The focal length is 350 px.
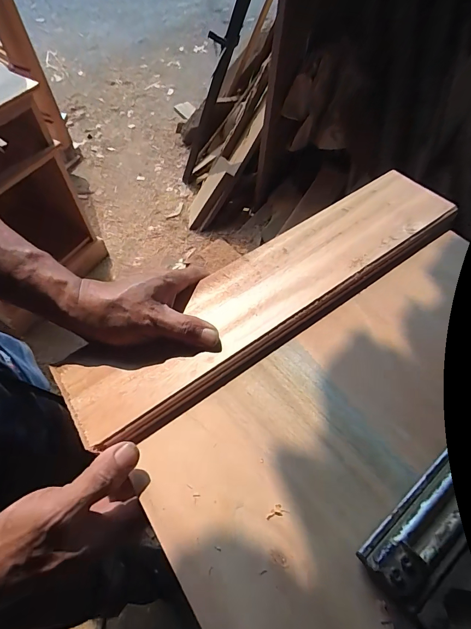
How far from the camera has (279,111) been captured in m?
1.283

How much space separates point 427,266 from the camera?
0.358m

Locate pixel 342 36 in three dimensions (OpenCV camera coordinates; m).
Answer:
(0.351, -0.912, 1.141)

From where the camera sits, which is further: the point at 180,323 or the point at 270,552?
the point at 180,323

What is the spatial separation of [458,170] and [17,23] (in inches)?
70.44

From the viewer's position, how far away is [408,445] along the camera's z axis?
260 millimetres

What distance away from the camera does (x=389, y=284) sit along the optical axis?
348 millimetres

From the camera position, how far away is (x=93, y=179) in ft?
6.120

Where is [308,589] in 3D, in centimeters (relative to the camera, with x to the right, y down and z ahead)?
(4.6, 17.3, 21.8)

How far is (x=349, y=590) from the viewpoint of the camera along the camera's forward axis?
0.216 metres

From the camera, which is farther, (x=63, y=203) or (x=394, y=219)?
(x=63, y=203)

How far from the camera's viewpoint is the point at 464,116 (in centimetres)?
114.4

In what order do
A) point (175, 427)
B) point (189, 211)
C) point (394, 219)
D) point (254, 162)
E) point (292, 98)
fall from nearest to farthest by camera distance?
point (175, 427), point (394, 219), point (292, 98), point (254, 162), point (189, 211)

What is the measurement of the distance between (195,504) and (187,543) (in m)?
0.024

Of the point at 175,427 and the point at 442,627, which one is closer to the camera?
the point at 442,627

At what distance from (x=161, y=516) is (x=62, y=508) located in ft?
0.217

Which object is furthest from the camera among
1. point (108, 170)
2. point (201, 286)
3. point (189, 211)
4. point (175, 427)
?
point (108, 170)

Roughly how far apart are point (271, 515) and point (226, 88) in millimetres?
1868

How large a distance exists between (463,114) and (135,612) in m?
1.796

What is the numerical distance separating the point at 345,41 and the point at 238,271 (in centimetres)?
122.1

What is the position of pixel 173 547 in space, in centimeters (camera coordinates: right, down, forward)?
(-4.1, 15.5, 23.2)

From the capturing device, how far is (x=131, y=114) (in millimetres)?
2310

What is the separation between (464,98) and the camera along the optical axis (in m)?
1.108
